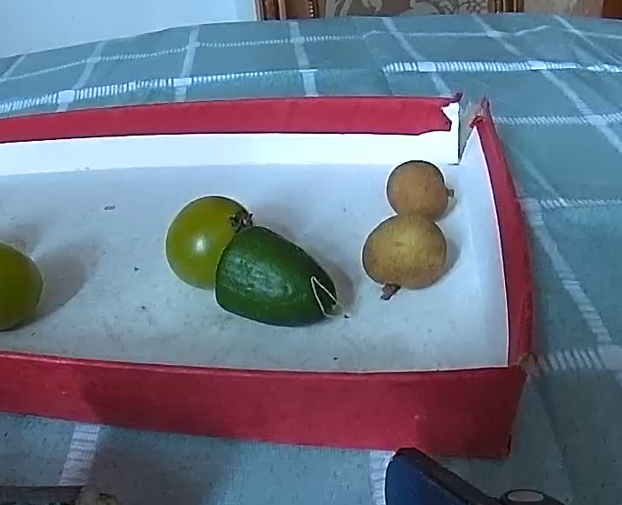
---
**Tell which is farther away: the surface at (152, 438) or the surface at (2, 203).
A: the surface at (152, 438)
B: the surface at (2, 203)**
B

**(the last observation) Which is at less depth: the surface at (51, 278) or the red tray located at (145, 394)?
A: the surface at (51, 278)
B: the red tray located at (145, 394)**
B

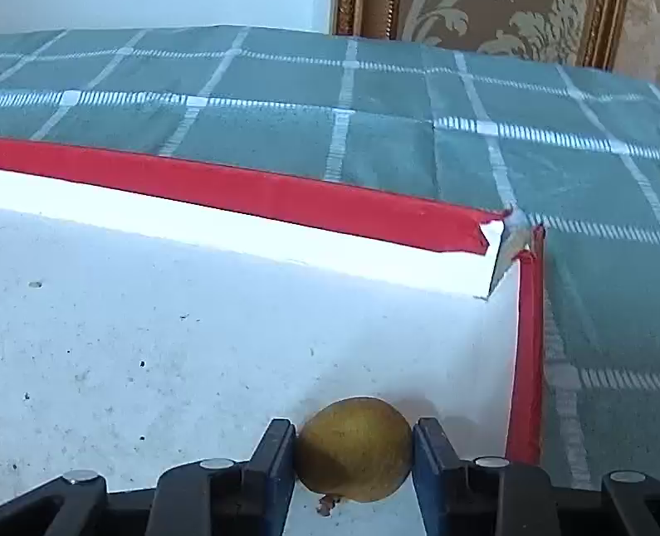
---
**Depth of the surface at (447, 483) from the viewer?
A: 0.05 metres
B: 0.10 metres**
B

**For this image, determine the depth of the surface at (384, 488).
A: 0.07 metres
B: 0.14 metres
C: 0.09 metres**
B

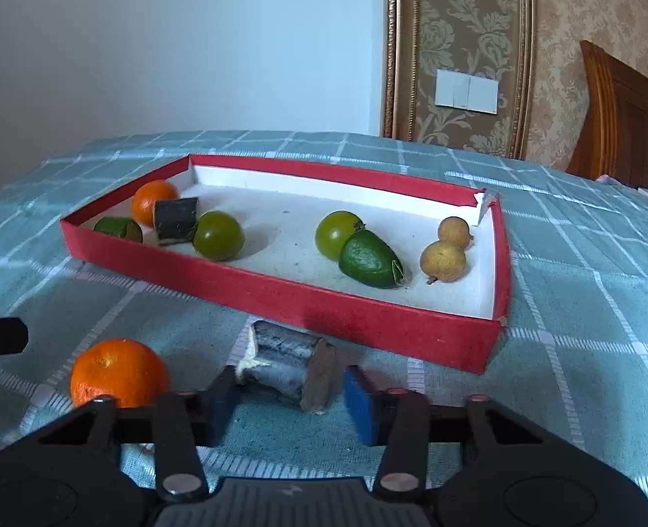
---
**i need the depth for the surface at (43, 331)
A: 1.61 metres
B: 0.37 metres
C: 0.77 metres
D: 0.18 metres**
D

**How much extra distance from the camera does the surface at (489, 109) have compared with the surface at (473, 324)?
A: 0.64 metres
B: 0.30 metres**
A

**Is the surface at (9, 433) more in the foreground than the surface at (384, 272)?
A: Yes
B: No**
A

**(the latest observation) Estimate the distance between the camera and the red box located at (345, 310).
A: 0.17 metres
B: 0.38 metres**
A

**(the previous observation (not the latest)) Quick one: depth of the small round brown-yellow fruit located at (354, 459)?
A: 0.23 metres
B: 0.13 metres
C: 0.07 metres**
B

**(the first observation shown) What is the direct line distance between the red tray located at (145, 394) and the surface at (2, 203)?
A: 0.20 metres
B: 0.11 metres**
A

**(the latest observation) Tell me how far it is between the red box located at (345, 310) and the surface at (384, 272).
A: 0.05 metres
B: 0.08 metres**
A

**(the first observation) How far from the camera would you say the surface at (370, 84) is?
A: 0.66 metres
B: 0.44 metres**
B

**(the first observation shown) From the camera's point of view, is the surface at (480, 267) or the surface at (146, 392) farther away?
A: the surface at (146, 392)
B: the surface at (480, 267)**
B

